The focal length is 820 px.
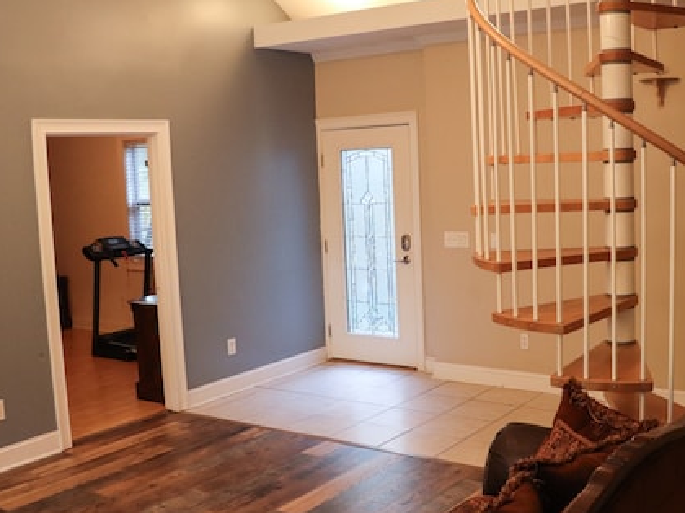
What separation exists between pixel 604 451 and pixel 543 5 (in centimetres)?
337

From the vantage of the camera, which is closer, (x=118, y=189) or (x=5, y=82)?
(x=5, y=82)

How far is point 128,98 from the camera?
5.25 metres

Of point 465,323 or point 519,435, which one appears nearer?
point 519,435

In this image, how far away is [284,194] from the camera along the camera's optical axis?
642 centimetres

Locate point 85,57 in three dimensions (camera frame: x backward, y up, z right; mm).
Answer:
(-5018, 1190, -1532)

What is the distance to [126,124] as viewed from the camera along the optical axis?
17.1 feet

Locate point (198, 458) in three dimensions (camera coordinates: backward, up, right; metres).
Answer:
(-4.73, -1.15, -0.81)

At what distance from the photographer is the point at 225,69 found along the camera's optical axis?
19.3 ft

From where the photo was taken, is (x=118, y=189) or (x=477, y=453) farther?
(x=118, y=189)

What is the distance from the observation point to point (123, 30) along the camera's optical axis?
5.22 m

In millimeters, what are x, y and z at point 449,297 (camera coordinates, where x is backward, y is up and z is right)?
(-6061, -301, 791)

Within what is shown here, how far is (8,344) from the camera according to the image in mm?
4666

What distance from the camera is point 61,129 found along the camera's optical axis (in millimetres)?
4893

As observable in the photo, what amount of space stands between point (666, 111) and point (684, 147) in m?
0.24

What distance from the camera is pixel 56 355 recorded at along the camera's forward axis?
489 cm

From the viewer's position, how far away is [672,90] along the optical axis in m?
4.89

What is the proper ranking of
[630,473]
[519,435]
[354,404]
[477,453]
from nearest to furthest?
[630,473] → [519,435] → [477,453] → [354,404]

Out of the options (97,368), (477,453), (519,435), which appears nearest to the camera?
(519,435)

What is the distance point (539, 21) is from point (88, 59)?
111 inches

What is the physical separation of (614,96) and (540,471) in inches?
82.9

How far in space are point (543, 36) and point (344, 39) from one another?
144 cm

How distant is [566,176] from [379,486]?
246 centimetres
